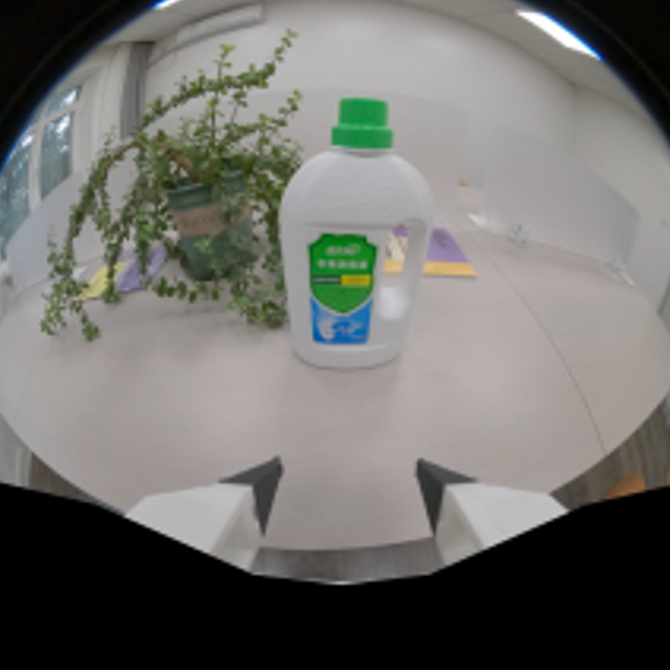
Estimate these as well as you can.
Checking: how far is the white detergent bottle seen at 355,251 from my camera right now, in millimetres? 204 millimetres.
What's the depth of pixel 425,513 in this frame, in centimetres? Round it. 19 centimetres.
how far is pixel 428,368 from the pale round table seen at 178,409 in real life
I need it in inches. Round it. 11 inches.
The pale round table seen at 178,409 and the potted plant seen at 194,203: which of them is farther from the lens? The potted plant.
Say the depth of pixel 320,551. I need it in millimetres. 170 millimetres.
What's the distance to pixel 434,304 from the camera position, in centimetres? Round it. 38 centimetres.
